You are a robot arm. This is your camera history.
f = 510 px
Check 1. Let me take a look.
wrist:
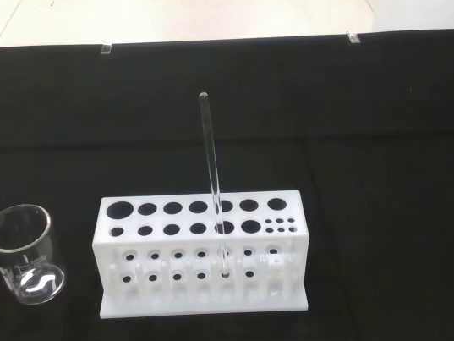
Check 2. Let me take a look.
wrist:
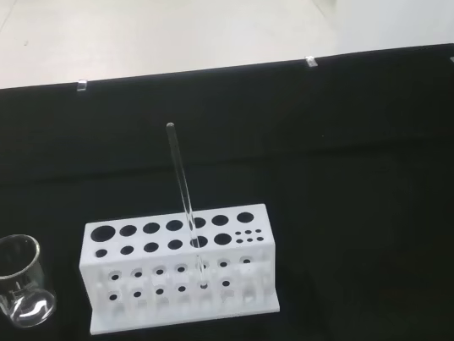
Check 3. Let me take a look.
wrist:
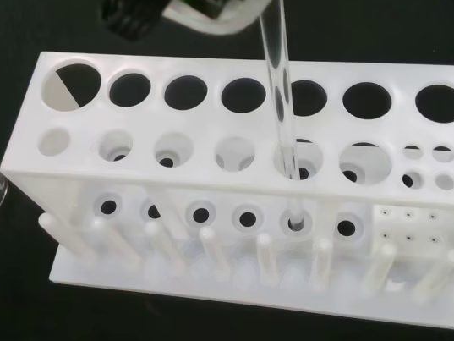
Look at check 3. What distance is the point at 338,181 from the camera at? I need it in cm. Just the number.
22.0

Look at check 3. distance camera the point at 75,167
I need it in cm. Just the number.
23.7

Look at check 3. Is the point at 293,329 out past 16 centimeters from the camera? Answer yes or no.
Yes.

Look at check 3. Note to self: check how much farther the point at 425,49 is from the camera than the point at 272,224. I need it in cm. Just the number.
5.2

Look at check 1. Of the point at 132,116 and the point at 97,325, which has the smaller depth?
point at 97,325

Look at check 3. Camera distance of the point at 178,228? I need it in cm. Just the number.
28.4

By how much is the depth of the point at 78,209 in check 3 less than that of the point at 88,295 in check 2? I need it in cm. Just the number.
30.3

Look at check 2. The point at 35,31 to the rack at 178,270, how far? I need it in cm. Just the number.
283.8

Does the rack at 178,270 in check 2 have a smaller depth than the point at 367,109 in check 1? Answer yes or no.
Yes.

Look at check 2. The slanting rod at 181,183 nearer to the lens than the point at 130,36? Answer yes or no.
Yes.

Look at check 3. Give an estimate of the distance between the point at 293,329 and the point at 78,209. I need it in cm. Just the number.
14.6

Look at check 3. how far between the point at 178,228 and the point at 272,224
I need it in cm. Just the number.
5.7

